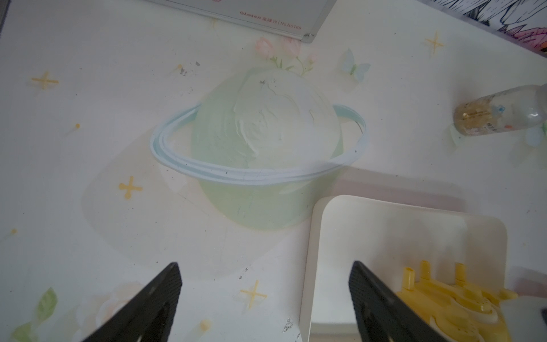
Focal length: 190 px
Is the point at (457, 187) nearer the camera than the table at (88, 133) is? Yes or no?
no
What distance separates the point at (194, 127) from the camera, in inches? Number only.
8.9
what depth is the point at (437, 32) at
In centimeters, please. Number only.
29.9
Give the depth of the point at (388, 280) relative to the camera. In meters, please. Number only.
0.264
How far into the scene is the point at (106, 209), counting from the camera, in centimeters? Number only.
20.8
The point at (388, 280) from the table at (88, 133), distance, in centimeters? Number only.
40.8
